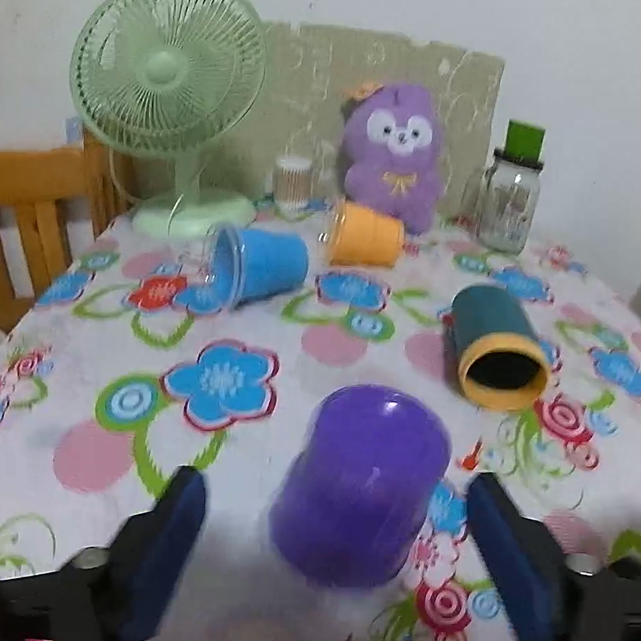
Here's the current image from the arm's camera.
Which direction, as seen by the camera, would carry the orange cup at (x=361, y=236) toward the blue cup at (x=252, y=264) rather than away from it: left or right? Answer in JSON. -> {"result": "left"}
If a horizontal line swept up the image from its bottom edge, which would it touch first, the orange cup at (x=361, y=236) or the green fan at (x=167, y=70)? Answer in JSON. -> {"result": "the orange cup"}
Does nudging the orange cup at (x=361, y=236) toward the right edge of the picture mean closing in on the blue cup at (x=252, y=264) sideways? Answer in JSON. -> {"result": "no"}
Suppose a cable pulls the green fan at (x=167, y=70) and the purple cup at (x=400, y=457) toward the lens at the same speed. Does the green fan at (x=167, y=70) arrive first? Answer in JSON. -> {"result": "no"}
Suppose the photo fades out column by column, beginning on the right. Is the green fan at (x=167, y=70) gone before the middle of the picture? Answer in JSON. -> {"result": "no"}
Always grabbing the rightmost remaining item in view, which of the green fan at (x=167, y=70) or the purple plush toy at (x=392, y=135) gets picked second? Answer in JSON. -> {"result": "the green fan"}
